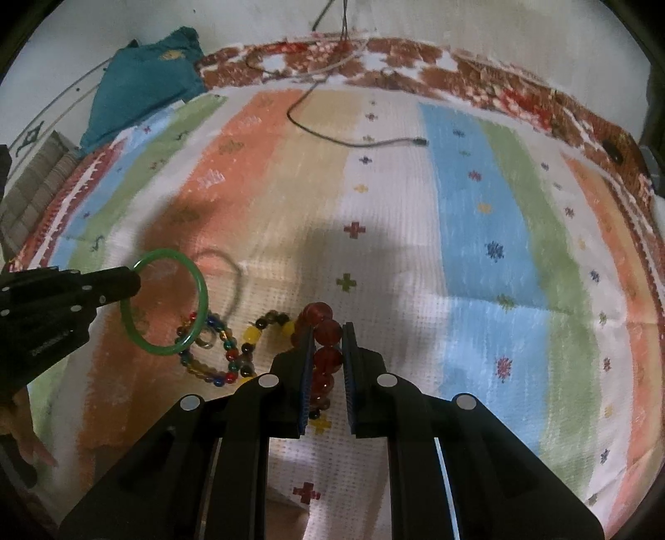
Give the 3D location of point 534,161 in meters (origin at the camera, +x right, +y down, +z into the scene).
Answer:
(0.360, -0.197, 0.315)

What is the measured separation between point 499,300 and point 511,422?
0.110 m

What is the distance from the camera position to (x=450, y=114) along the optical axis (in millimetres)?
368

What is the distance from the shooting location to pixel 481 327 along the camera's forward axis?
0.183 metres

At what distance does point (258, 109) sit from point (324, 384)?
445 mm

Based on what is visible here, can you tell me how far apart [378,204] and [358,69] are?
0.460 m

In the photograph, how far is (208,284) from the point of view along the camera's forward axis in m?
0.217

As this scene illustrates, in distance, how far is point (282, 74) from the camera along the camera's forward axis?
0.469 metres

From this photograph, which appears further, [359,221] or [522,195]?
[522,195]

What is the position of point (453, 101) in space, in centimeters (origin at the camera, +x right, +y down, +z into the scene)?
(25.5, -36.0, 40.4)

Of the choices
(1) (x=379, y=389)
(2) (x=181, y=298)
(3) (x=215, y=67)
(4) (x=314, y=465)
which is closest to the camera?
(1) (x=379, y=389)

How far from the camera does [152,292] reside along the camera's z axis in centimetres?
21.1

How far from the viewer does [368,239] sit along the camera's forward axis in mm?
232

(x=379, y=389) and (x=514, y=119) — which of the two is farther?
(x=514, y=119)

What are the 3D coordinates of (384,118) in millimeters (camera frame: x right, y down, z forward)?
(84, -244, 346)

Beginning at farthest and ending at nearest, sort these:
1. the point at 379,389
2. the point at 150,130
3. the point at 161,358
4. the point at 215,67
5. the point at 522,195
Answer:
the point at 215,67 > the point at 150,130 > the point at 522,195 > the point at 161,358 > the point at 379,389

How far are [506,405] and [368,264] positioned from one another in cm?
17.3

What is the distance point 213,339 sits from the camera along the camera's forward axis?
0.192 m

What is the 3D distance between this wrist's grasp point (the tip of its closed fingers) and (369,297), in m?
0.081

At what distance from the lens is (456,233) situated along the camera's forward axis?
9.14 inches

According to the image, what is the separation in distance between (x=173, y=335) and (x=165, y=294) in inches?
1.78

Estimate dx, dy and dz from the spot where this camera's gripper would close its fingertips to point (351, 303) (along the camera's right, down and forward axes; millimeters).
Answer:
(14, -12, 73)

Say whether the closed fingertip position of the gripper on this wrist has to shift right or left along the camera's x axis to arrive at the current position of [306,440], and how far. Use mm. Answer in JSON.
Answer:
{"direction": "left", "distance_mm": 19}

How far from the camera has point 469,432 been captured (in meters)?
0.050

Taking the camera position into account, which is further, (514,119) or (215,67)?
(215,67)

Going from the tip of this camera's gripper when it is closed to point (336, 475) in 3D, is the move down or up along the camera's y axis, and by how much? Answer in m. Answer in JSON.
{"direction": "down", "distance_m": 0.107}

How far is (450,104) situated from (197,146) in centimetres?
48.1
